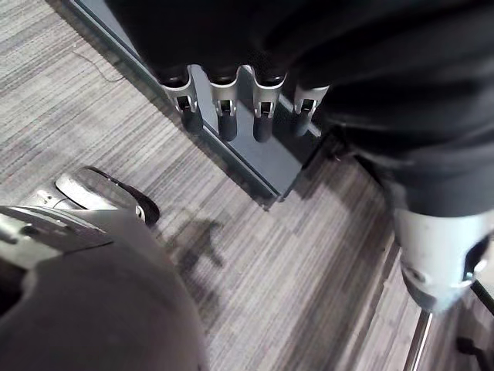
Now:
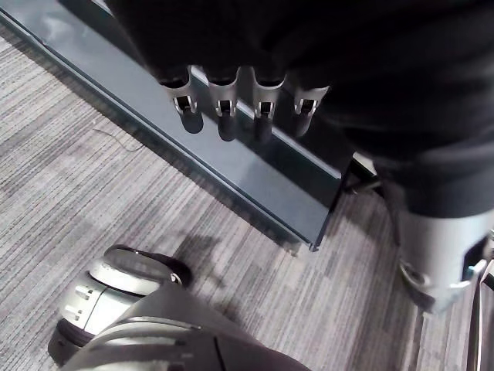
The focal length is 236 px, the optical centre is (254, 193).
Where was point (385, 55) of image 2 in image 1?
on the gripper
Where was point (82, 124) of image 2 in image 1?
[62, 46]
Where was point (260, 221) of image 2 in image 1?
[237, 173]
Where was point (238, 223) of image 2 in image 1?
[214, 172]
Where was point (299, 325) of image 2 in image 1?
[261, 274]
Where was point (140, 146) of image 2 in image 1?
[120, 78]
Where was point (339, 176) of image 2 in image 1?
[319, 134]
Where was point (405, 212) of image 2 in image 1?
on the gripper
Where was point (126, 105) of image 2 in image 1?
[104, 24]
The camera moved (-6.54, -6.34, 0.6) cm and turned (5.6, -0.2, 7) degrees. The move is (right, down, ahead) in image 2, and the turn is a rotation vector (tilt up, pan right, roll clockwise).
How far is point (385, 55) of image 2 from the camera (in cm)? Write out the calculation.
Same point in image 1: it moves with the camera, so can't triangulate
Estimated depth ≈ 5.7 cm
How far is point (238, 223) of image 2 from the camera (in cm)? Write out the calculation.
Same point in image 1: (214, 172)
Lens distortion: small
Corrected for the turn = (214, 172) rotated by (-5.6, 0.2, -7) degrees = (214, 200)
Shift in x = 214 - 238 = -24 px
Pixels from centre = 214 - 254 = -40 px
Depth = (focal length · move right - pixels from centre · move ahead) / shift = (236 · (-6.54) - (-40) · 0.6) / (-24) = (-1543.44 - (-24)) / (-24) = -1519.44 / (-24) = 63.3 cm
